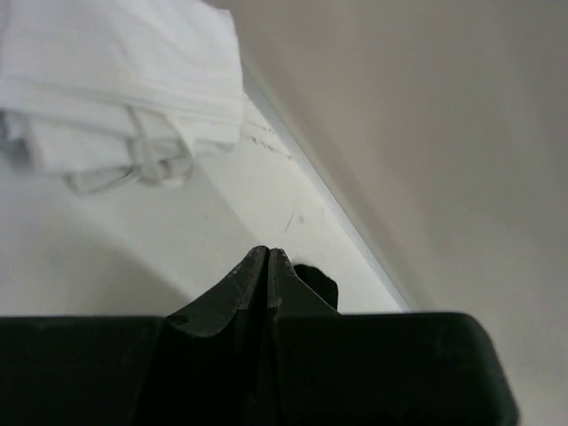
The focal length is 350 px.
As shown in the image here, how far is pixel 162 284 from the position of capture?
0.908 ft

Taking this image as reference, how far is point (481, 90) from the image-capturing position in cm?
28.8

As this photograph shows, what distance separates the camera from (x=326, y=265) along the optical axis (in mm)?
405

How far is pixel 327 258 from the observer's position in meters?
0.41

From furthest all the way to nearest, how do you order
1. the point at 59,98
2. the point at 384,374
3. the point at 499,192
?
the point at 499,192 → the point at 59,98 → the point at 384,374

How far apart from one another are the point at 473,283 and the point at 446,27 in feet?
1.01

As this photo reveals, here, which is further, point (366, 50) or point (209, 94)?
point (366, 50)

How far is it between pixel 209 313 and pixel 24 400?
0.05 metres

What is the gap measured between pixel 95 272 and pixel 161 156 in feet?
0.32

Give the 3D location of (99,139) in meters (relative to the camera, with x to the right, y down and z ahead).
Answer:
(-0.118, -0.052, 0.228)

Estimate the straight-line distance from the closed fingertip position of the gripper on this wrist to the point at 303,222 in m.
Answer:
0.24

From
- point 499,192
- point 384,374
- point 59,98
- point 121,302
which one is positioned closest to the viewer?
point 384,374

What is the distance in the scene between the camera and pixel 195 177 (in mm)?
312

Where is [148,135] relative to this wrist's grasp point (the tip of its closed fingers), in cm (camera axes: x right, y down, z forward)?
(-8.6, -7.5, 9.4)

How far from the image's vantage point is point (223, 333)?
0.05 meters

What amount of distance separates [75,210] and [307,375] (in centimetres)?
26.0

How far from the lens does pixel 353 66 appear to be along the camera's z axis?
1.088 ft

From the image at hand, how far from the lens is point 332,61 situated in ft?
1.12

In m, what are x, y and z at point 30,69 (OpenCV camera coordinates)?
(-0.140, -0.084, 0.194)

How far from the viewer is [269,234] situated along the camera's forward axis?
357mm

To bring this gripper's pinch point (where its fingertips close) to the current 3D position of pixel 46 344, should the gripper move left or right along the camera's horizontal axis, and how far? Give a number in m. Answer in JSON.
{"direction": "left", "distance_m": 0.017}

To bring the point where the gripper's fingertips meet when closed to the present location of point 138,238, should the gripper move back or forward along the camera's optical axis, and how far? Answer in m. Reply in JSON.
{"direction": "forward", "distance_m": 0.121}

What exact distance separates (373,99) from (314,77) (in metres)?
0.07

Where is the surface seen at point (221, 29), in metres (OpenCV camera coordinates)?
(-0.044, -0.146, 0.267)

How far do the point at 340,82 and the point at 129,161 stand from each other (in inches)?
8.69
